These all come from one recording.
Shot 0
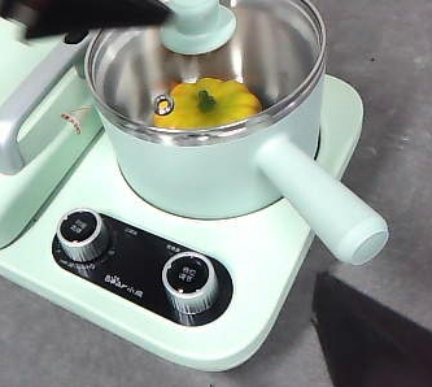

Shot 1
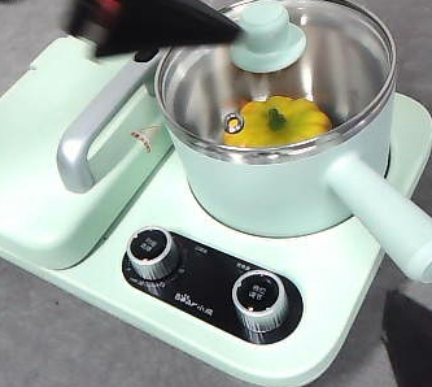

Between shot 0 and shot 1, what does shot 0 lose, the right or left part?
left

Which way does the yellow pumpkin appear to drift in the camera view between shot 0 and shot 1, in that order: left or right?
right

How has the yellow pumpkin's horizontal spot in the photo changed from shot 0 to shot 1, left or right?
right

